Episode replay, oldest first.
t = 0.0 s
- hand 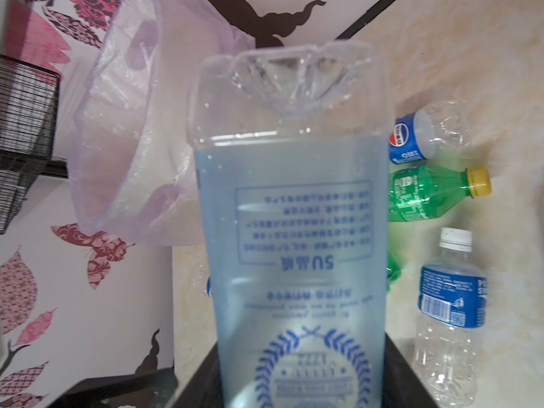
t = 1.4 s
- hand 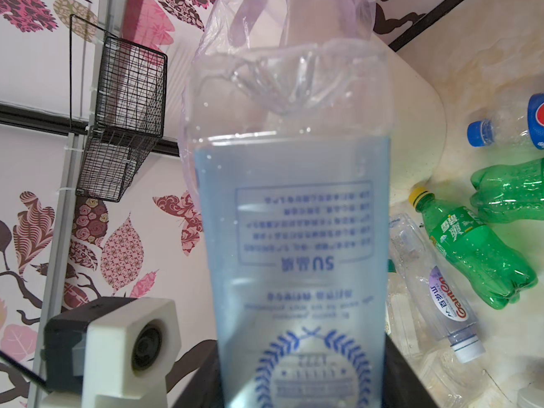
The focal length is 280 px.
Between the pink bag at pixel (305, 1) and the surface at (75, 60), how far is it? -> About 52.4 centimetres.
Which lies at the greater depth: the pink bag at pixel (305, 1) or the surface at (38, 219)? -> The surface at (38, 219).
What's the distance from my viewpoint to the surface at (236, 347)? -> About 7.1 centimetres.
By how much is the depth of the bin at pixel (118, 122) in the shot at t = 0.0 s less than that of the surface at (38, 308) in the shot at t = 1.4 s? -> 18.7 centimetres.
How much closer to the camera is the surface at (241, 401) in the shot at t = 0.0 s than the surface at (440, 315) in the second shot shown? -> 25.4 centimetres.
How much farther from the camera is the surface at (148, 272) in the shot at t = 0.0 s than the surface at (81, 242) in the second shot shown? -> 16.5 centimetres.
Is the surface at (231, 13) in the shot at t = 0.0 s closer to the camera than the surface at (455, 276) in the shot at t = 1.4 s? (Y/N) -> N.
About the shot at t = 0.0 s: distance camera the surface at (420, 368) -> About 29.9 centimetres.
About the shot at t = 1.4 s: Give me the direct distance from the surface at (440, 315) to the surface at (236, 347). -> About 34.3 centimetres.
